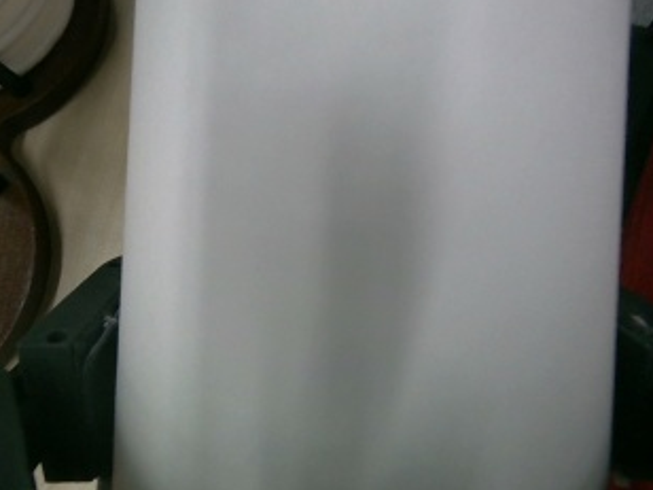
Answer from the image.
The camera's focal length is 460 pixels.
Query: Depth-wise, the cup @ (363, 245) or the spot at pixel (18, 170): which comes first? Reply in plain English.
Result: From the camera's viewpoint, the closer of the cup @ (363, 245) and the spot at pixel (18, 170) is the cup @ (363, 245).
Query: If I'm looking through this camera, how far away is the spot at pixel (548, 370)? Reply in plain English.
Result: The photo places the spot at pixel (548, 370) at a depth of 0.061 m.
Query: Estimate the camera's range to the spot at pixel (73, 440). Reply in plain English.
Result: The depth of the spot at pixel (73, 440) is 0.063 m.
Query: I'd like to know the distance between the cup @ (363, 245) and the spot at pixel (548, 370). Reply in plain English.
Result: As the crow flies, the cup @ (363, 245) to the spot at pixel (548, 370) is 0.029 m.
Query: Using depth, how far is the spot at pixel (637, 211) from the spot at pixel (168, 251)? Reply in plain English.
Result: The segment joining the spot at pixel (637, 211) and the spot at pixel (168, 251) has a length of 0.242 m.
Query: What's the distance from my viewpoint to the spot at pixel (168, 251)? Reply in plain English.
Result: In this image, the depth of the spot at pixel (168, 251) is roughly 0.059 m.
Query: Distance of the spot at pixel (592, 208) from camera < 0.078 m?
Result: Yes.
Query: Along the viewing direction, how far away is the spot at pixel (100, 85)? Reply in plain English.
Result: The spot at pixel (100, 85) appears at a camera distance of 0.173 m.
